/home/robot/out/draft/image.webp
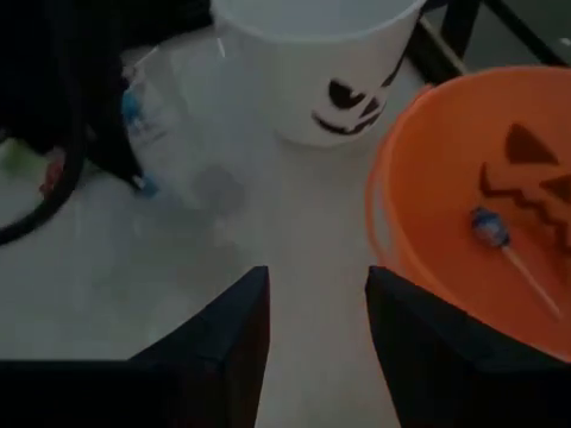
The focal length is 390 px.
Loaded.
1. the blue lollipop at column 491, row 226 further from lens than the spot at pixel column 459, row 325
Yes.
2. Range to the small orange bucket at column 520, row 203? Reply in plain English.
25.7 cm from the camera.
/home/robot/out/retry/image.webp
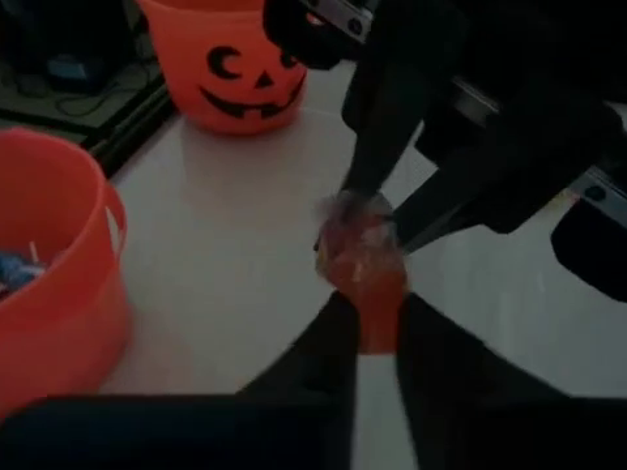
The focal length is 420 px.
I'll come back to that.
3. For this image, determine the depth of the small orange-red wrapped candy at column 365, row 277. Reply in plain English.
9.8 cm or so.
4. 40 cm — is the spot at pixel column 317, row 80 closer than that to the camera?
No.
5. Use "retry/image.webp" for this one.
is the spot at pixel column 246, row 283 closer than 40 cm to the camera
Yes.
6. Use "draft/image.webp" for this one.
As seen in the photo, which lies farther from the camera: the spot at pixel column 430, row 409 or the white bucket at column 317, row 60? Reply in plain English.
The white bucket at column 317, row 60, by depth.
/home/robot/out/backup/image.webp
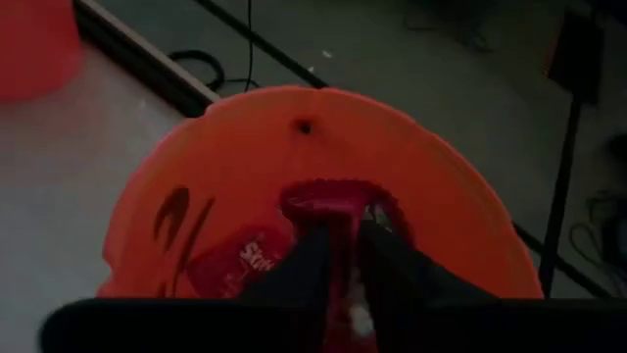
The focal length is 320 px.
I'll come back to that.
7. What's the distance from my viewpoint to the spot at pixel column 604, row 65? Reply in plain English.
Roughly 271.6 cm from the viewpoint.
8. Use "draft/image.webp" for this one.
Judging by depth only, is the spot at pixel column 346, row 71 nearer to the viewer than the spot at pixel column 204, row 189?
Yes.
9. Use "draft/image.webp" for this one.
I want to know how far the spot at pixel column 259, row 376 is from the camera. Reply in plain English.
Roughly 8.8 cm.
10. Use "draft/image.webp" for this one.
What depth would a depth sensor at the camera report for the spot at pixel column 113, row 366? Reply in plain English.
Roughly 3.5 cm.
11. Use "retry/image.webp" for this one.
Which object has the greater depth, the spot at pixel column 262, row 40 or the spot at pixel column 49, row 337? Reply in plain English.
the spot at pixel column 262, row 40
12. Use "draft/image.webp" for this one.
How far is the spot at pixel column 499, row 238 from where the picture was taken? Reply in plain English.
Roughly 25.9 cm from the viewpoint.
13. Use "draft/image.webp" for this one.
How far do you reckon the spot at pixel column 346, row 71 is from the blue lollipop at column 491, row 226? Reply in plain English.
approx 14.1 cm
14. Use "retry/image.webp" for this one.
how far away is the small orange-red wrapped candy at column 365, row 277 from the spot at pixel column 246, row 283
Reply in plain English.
Estimated: 24.2 cm.
